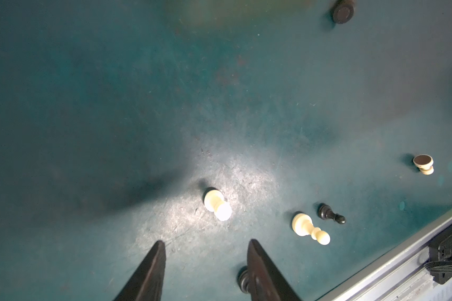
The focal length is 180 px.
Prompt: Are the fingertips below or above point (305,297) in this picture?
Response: Above.

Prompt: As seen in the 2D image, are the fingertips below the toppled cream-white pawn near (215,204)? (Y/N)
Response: Y.

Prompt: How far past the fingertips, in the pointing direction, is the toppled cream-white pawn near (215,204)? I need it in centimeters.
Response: 4.3 centimetres.

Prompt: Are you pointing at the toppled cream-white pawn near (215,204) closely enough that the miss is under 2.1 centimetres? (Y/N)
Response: Y.

